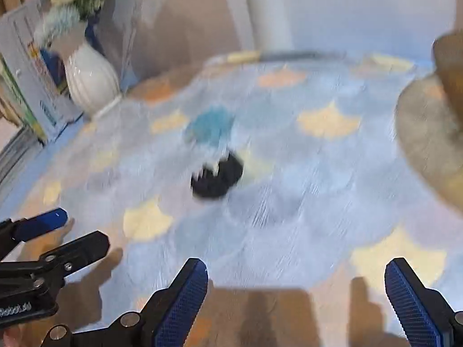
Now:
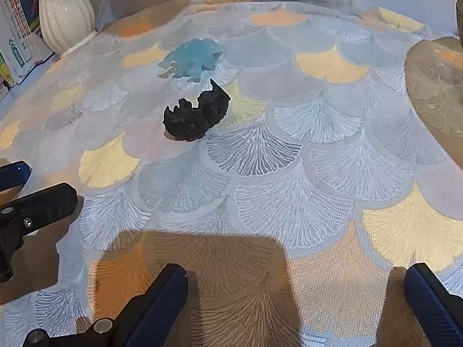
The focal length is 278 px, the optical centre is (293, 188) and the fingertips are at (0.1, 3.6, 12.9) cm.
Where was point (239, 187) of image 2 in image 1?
[254, 237]
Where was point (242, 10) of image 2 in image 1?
[250, 72]
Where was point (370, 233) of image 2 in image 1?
[358, 267]
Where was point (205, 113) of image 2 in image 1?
[224, 176]
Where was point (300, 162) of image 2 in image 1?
[302, 213]
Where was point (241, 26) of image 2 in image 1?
[250, 90]
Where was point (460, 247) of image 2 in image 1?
[437, 274]
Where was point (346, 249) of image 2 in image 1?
[338, 281]
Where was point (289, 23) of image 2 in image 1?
[291, 82]
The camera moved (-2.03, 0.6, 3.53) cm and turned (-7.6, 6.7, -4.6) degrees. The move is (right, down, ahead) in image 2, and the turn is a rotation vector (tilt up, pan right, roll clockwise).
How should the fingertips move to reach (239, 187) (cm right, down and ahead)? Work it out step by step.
Match in image 1: (254, 237)
Lens distortion: small
Corrected for the turn = (254, 237) rotated by (7.6, -6.7, 4.6) degrees = (219, 196)
Disparity in x = 219 - 239 = -20 px
Pixels from centre = 219 - 293 = -74 px
Depth = (focal length * move right - pixels from centre * move ahead) / disparity = (278 * (-2.03) - (-74) * 3.53) / (-20) = (-564.34 - (-261.22)) / (-20) = -303.12 / (-20) = 15.2 cm
Right of the camera = (x - centre x) * depth / focal length = (239 - 293) * 15.2 / 278 = -3.0 cm
Down from the camera = (y - centre y) * depth / focal length = (187 - 188) * 15.2 / 278 = -0.1 cm
Offset = (right, down, depth) - fingertips = (-3.0, -0.1, 15.2) - (0.1, 3.6, 12.9) = (-3.1, -3.7, 2.3) cm
Is that point where the fingertips would close? no
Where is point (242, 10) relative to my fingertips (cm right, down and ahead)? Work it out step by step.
Match in image 1: (250, 72)
Lens distortion: too large to triangulate
Estimated depth: about 24.8 cm
Right of the camera: about -5.4 cm
Down from the camera: about -18.9 cm
Offset = (right, down, depth) - fingertips = (-5.4, -18.9, 24.8) - (0.1, 3.6, 12.9) = (-5.5, -22.5, 11.9) cm
Is that point where the fingertips would close? no
